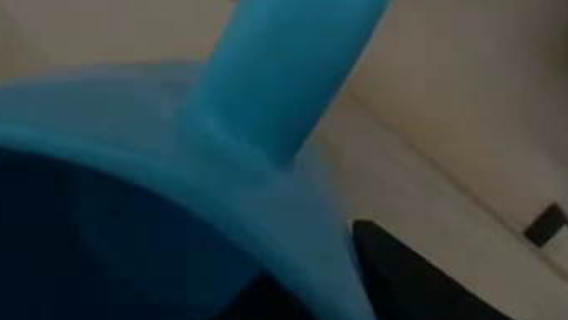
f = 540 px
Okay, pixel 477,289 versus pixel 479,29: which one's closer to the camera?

pixel 477,289

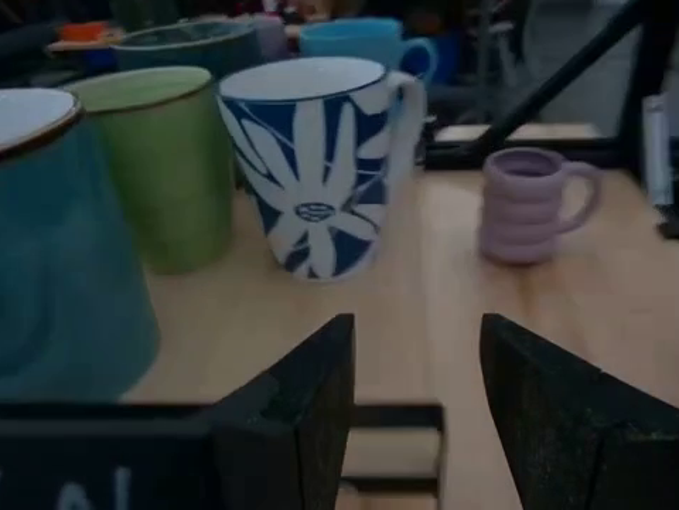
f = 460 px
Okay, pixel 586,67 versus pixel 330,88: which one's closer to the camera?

pixel 330,88

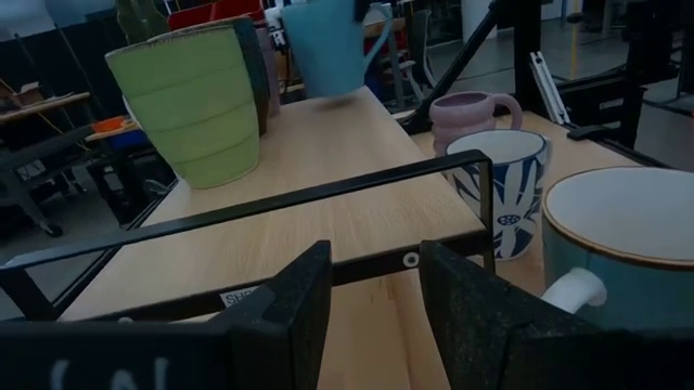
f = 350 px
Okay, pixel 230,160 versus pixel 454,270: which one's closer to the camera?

pixel 454,270

